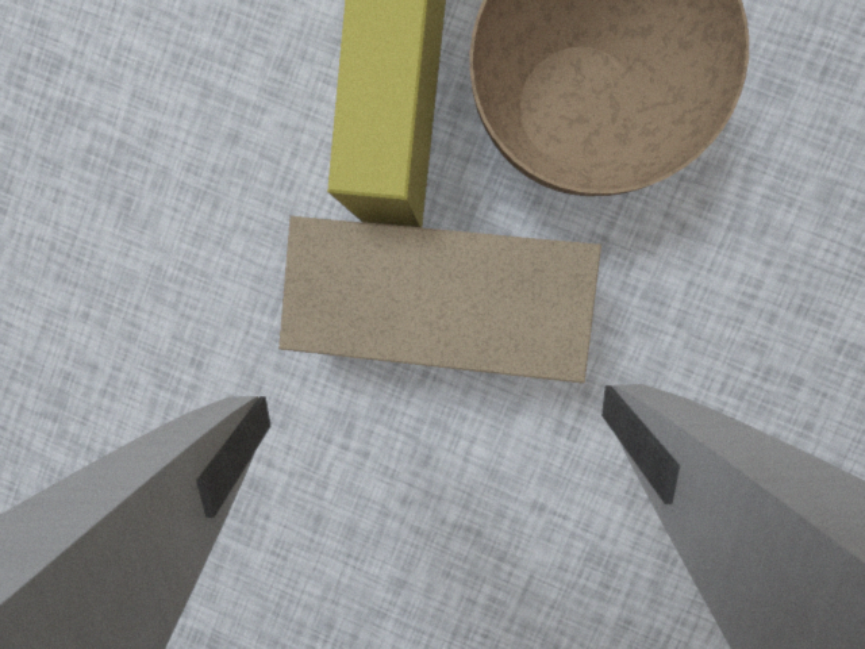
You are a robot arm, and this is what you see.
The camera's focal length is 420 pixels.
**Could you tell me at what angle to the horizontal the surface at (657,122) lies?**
46 degrees

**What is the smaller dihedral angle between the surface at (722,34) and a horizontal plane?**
75 degrees

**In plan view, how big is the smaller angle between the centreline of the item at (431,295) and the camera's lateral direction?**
6 degrees

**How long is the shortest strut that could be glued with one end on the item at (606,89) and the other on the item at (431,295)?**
0.016 m

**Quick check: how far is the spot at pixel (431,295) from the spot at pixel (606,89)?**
0.110 m

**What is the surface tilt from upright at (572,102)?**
90 degrees

